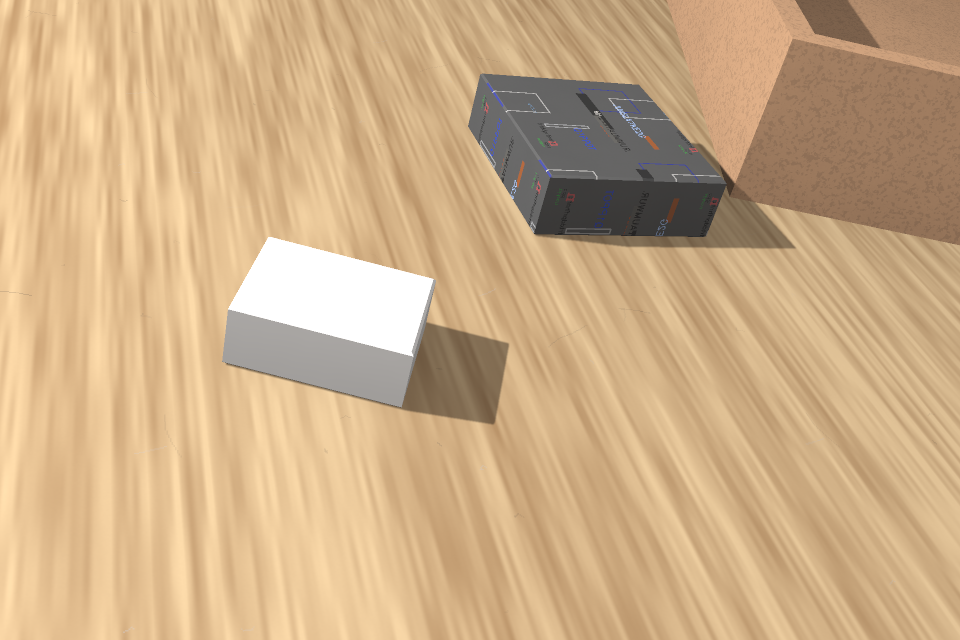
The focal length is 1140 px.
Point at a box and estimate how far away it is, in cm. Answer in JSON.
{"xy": [593, 158], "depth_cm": 44.3}
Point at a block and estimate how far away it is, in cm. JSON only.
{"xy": [329, 321], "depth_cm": 33.1}
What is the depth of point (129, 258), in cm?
37.0
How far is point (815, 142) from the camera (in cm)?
48.7
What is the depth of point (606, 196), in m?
0.44
